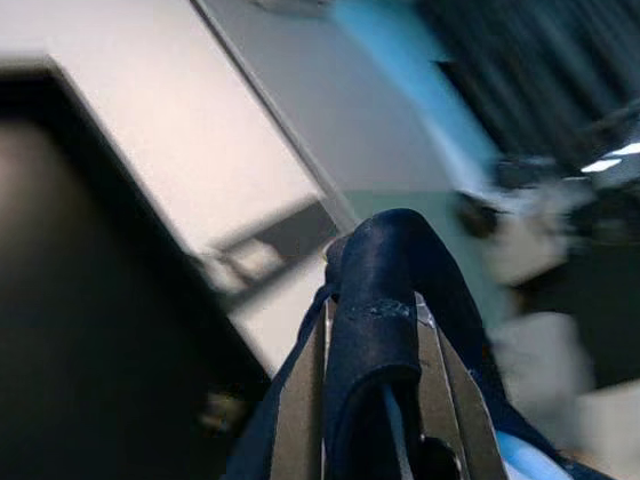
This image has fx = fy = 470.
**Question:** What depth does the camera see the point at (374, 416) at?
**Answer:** 0.070 meters or so.

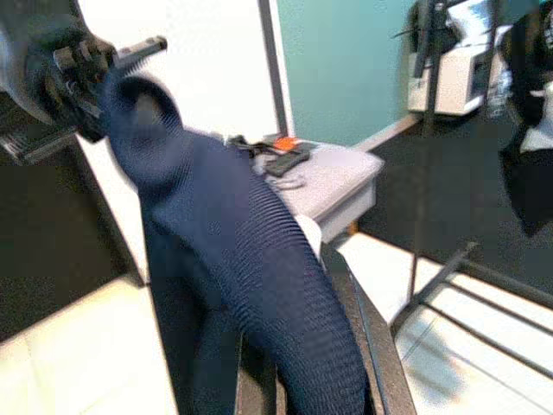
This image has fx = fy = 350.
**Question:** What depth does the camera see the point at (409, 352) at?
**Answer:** 0.933 meters or so.

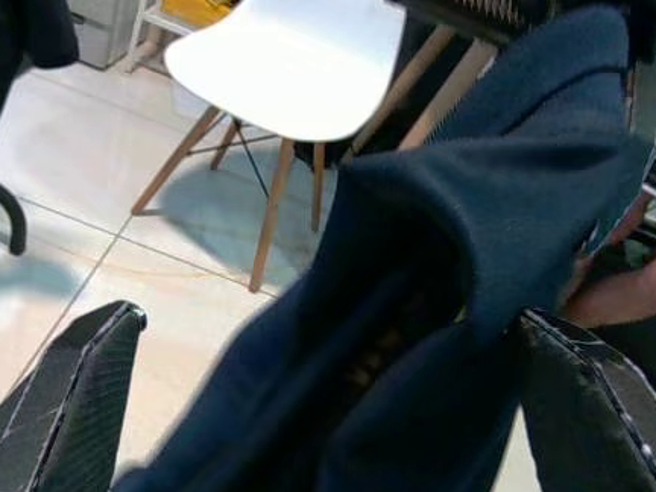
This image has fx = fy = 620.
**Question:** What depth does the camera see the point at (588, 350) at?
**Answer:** 0.090 meters or so.

